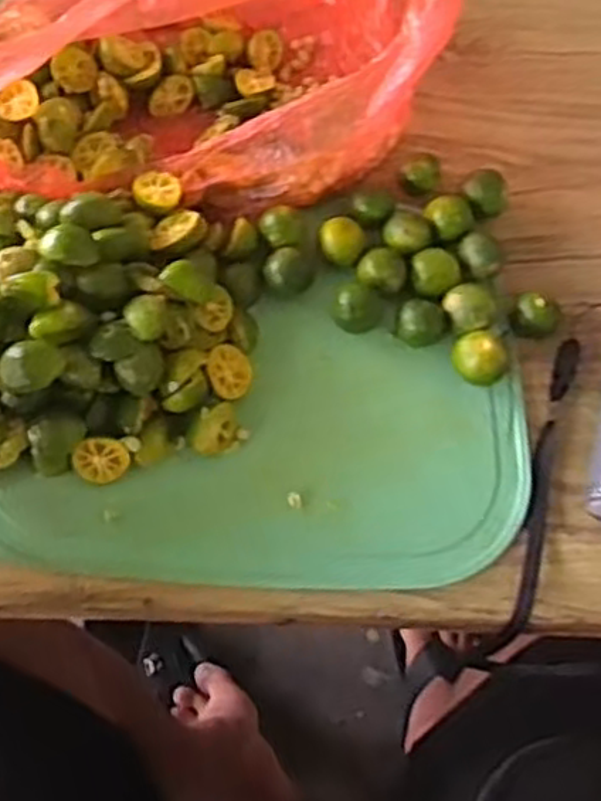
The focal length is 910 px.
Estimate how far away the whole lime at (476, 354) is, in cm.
44.3
